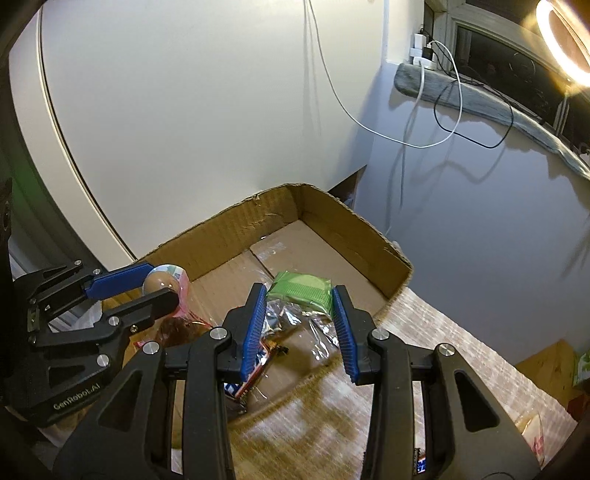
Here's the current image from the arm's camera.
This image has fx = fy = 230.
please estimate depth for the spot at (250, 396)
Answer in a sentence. The camera is separated from the spot at (250, 396) by 156 mm.
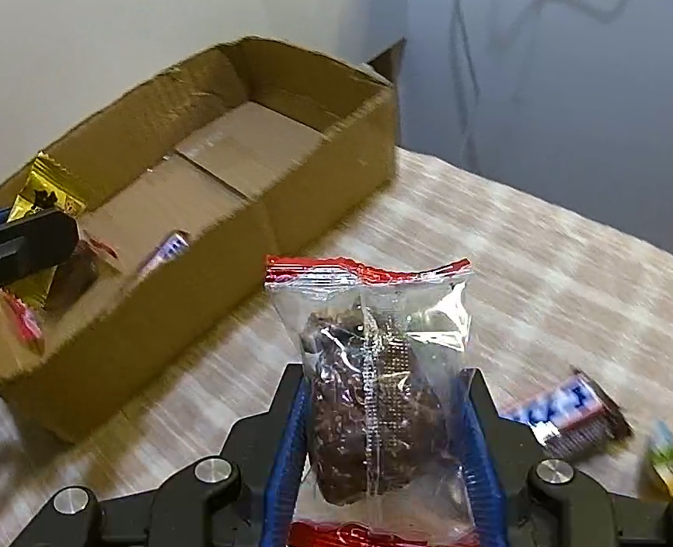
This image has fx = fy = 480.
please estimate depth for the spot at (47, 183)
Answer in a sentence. The camera is separated from the spot at (47, 183) by 141 mm.
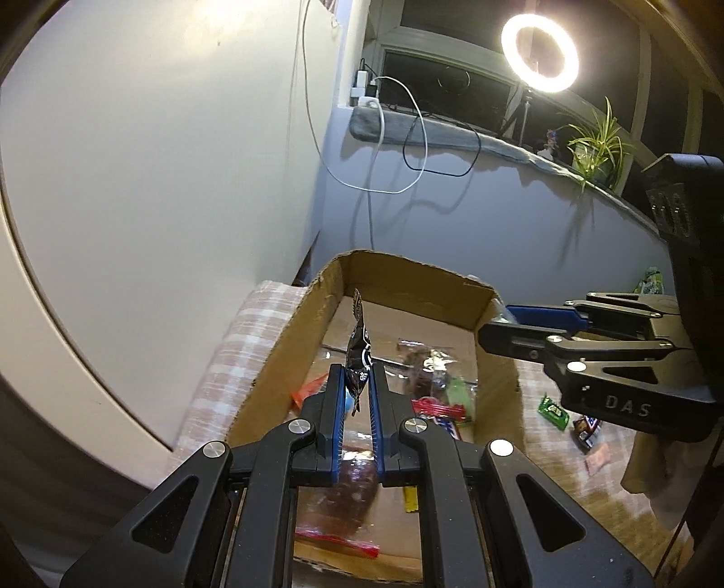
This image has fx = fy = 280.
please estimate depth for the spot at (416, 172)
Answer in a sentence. The camera is separated from the spot at (416, 172) by 593 mm.
